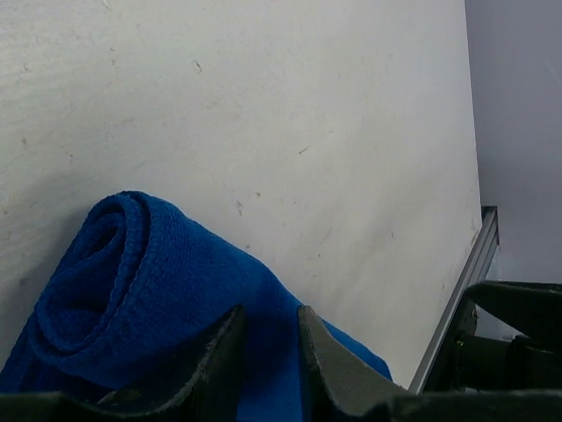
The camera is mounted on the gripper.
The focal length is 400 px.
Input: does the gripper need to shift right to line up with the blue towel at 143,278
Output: No.
